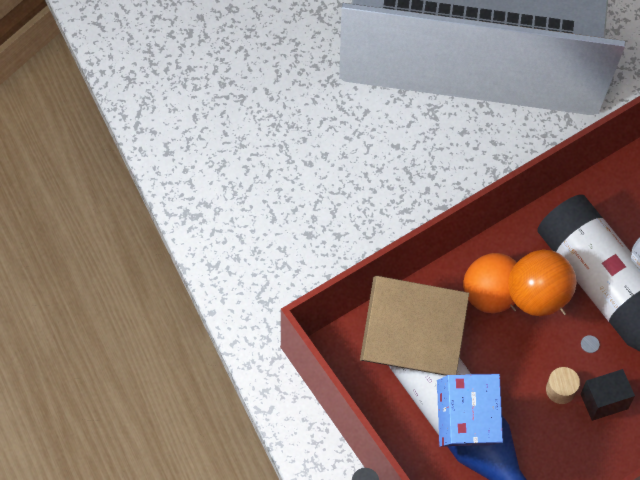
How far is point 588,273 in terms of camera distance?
2.181 metres

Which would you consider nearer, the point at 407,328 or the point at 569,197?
the point at 407,328

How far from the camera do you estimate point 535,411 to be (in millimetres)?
2162

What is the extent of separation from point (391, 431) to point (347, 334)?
139 mm

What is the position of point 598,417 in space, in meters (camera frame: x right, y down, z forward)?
(0.343, 0.219, 2.154)

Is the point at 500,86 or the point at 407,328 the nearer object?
the point at 407,328

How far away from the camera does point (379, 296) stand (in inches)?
81.55

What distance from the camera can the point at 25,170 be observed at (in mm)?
3145

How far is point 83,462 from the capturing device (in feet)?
9.531

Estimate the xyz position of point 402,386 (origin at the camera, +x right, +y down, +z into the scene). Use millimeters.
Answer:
(103, 182, 2173)

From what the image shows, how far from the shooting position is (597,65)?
7.231 feet

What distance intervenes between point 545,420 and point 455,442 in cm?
20.6

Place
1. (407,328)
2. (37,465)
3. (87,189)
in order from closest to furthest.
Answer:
(407,328) → (37,465) → (87,189)

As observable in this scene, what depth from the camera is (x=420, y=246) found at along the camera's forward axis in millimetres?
2177

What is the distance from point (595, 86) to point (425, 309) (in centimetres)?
40.9

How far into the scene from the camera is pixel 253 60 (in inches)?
93.75

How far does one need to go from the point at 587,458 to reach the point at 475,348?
0.195 m
